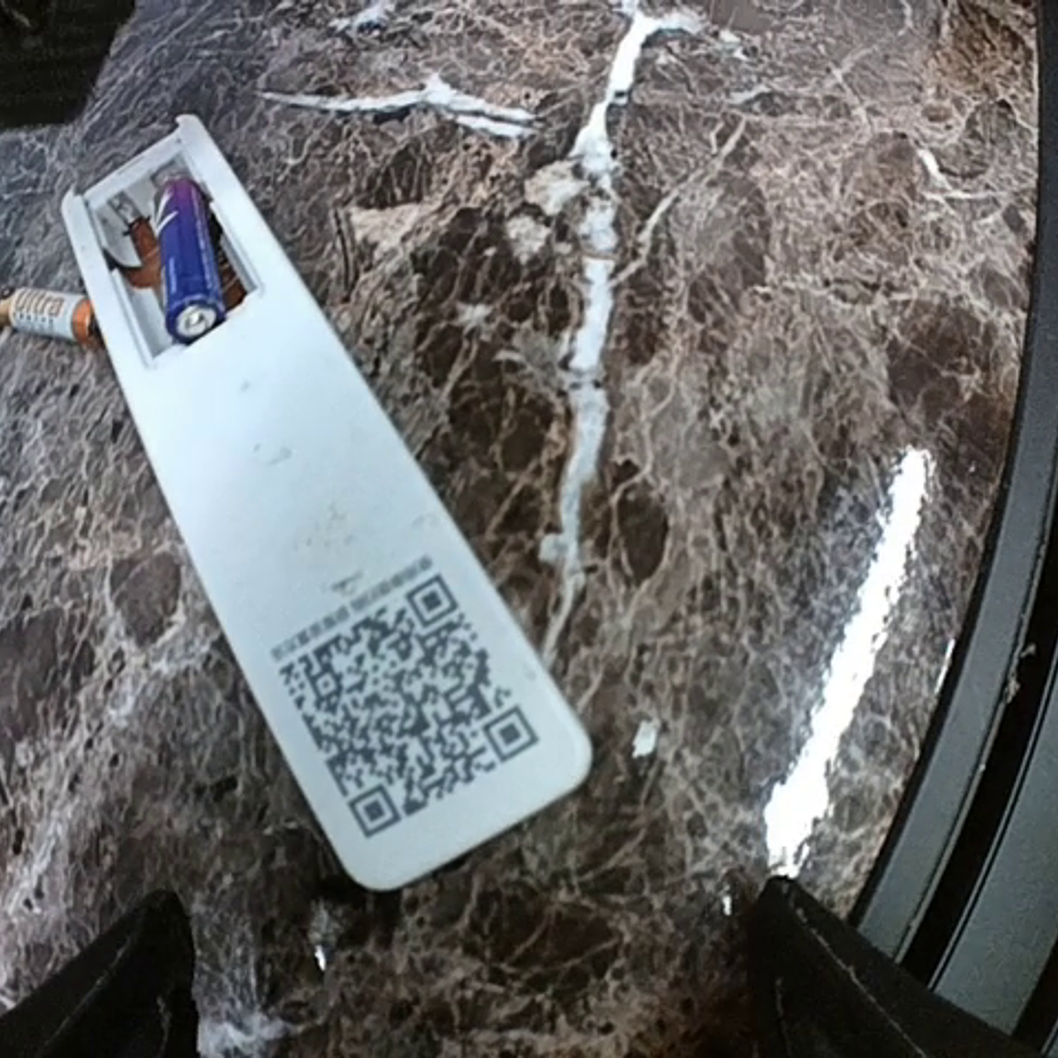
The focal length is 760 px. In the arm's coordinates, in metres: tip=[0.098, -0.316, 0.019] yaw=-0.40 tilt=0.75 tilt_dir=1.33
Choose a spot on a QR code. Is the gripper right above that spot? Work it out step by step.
QR code: at (408, 715)
Where the gripper would land: (484, 916)
Offset right in the picture ≈ -0.006 m
Offset up in the picture ≈ 0.030 m
Picture right, in the arm's axes = (cos(yaw), sin(yaw)) = (cos(-0.40), sin(-0.40)) = (0.921, -0.389)
Picture up, in the arm's axes = (-sin(yaw), cos(yaw)) = (0.389, 0.921)
Move = offset right × picture right + offset up × picture up = -0.006 × (0.921, -0.389) + 0.030 × (0.389, 0.921) = (0.006, 0.030) m
Goal = tip + move = (0.098, -0.316) + (0.006, 0.030) = (0.104, -0.286) m
Distance to move = √(0.006² + 0.030²) = 0.031 m
Lined up (within 0.02 m)? 0.031 ≥ 0.02, so no
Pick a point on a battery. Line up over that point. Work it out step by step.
Battery: at (181, 214)
Where the gripper would land: (484, 916)
Offset right in the picture ≈ -0.049 m
Offset up in the picture ≈ 0.117 m
Picture right, in the arm's axes = (cos(yaw), sin(yaw)) = (cos(-0.40), sin(-0.40)) = (0.921, -0.389)
Picture up, in the arm's axes = (-sin(yaw), cos(yaw)) = (0.389, 0.921)
Move = offset right × picture right + offset up × picture up = -0.049 × (0.921, -0.389) + 0.117 × (0.389, 0.921) = (0.000, 0.127) m
Goal = tip + move = (0.098, -0.316) + (0.000, 0.127) = (0.098, -0.189) m
Distance to move = √(0.000² + 0.127²) = 0.127 m
Lined up before moving (within 0.02 m)? 0.127 ≥ 0.02, so no
